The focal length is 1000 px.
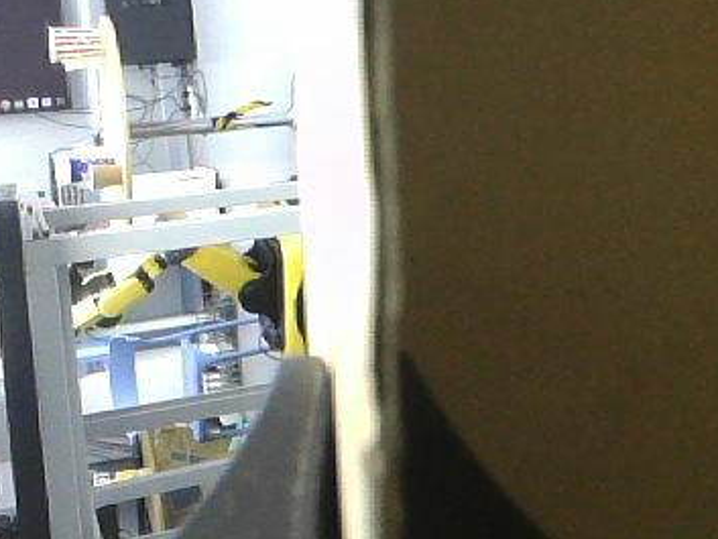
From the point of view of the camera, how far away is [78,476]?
6.643 feet

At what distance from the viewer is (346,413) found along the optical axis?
0.341ft

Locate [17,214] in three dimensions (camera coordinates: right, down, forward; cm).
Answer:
(-65.0, -10.5, 190.5)

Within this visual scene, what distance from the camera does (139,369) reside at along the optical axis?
504.5 centimetres

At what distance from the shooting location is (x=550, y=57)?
102 millimetres

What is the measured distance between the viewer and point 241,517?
8.4 centimetres

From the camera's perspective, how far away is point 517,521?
3.28 inches

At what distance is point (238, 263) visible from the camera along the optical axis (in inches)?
145.05

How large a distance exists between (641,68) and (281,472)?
54 mm

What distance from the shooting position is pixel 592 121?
10.4 cm

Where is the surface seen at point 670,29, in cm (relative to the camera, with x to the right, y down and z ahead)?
(3.2, -2.5, 10.3)

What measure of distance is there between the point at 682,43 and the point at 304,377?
53 millimetres

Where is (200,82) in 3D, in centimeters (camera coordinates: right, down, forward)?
(-85.9, -101.2, 535.3)

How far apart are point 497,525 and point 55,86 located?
18.576 ft

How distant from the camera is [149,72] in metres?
5.371
